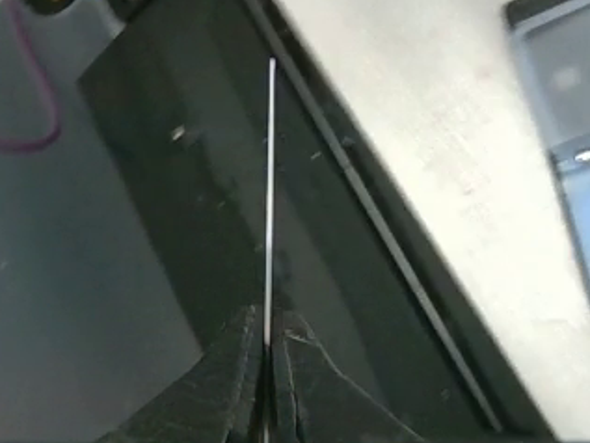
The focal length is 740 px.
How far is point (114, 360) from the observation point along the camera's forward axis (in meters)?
0.478

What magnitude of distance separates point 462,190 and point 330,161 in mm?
75

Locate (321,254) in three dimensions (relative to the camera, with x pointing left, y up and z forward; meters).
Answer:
(-0.014, -0.018, 0.399)

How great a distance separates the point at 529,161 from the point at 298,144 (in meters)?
0.126

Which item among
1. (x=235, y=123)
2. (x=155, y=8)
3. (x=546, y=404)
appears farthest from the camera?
(x=155, y=8)

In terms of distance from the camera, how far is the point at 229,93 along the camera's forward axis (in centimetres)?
43.2

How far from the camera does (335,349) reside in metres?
0.392

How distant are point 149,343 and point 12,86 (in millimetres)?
225

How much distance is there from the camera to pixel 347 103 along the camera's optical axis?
0.393 metres

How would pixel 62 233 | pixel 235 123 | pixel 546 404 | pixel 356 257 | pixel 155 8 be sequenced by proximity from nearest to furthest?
pixel 546 404 → pixel 356 257 → pixel 235 123 → pixel 155 8 → pixel 62 233

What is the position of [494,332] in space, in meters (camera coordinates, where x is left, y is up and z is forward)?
(-0.095, -0.053, 0.350)

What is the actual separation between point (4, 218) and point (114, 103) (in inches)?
5.37

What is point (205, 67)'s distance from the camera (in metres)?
0.441

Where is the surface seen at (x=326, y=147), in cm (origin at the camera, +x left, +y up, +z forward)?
(-1.7, 4.0, 39.8)

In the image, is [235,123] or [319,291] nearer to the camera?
[319,291]

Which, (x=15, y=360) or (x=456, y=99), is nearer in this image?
(x=456, y=99)

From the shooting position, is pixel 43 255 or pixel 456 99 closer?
pixel 456 99

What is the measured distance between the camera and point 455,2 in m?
0.362

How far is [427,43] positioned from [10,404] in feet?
1.289

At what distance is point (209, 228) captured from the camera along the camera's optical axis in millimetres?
437

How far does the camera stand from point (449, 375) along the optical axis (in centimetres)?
36.0

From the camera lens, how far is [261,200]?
41.8 centimetres

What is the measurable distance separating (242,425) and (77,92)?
44.9 centimetres
